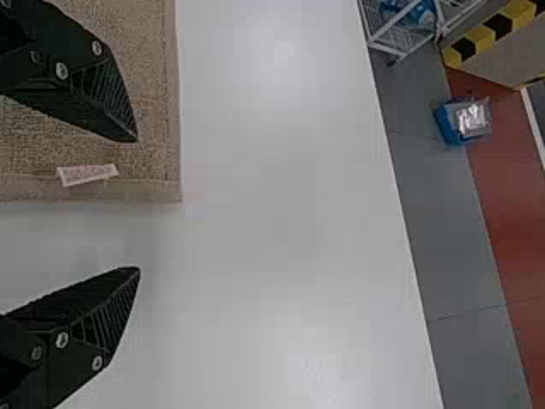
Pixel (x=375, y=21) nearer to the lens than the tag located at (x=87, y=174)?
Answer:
no
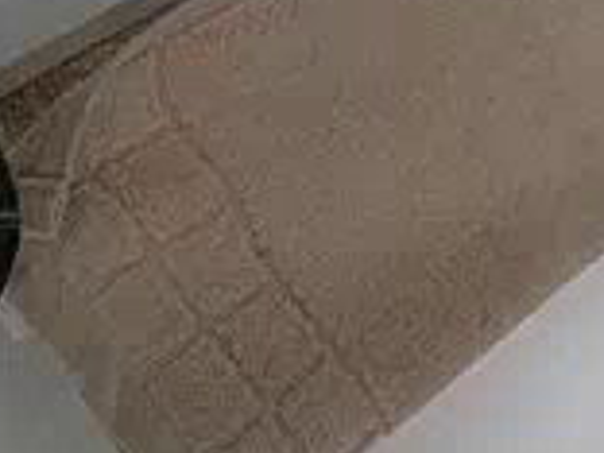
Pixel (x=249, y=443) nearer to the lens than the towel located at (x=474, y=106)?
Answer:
yes
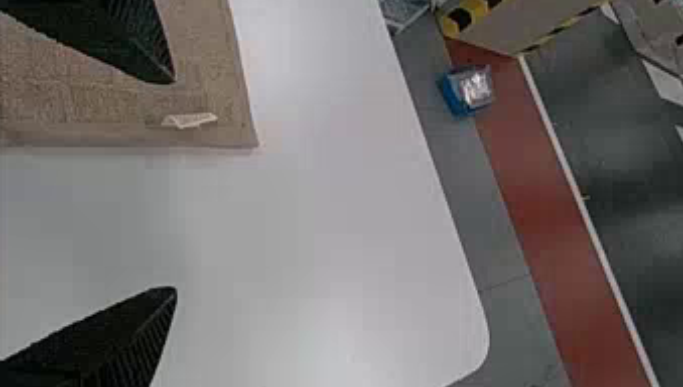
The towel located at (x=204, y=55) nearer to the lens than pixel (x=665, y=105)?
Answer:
yes
